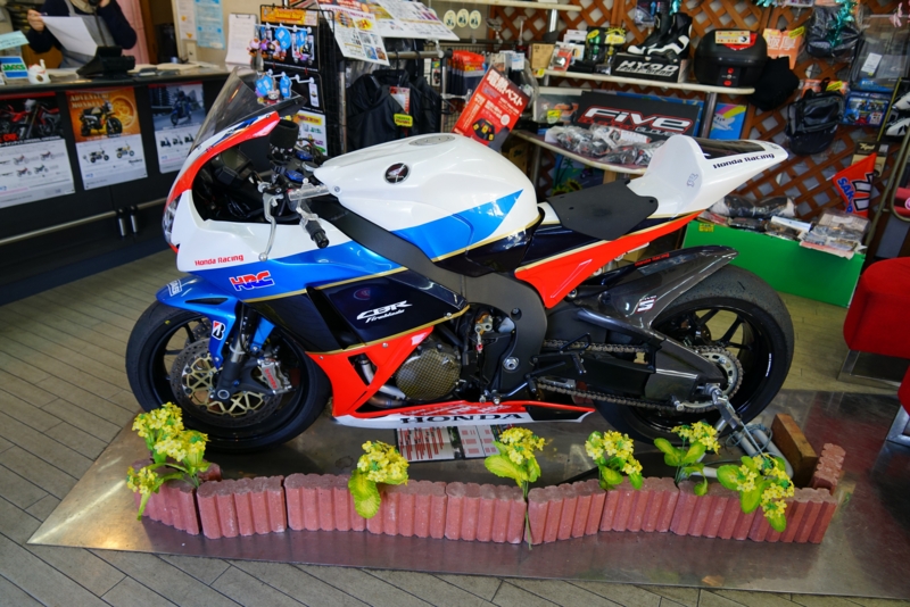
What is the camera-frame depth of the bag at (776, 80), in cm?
350.6
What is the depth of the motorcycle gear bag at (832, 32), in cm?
327.2
